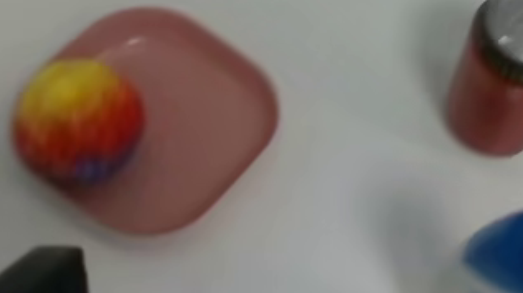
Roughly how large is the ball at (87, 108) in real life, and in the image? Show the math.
Real size ≈ 6.5 cm
Edge pixels: (39, 173), (115, 73)
Size in pixels = √((115 - 39)² + (173 - 73)²) = 126 px
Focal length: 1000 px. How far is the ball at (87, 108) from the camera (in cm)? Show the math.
Depth = focal length · real size / size in pixels = 1000 · 6.5 / 126 = 51.6 cm
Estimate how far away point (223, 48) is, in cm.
60.7
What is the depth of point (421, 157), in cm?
61.0
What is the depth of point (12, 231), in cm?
55.1
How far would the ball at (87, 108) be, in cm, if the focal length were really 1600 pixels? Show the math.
Depth = focal length · real size / size in pixels = 1600 · 6.5 / 126 = 82.5 cm
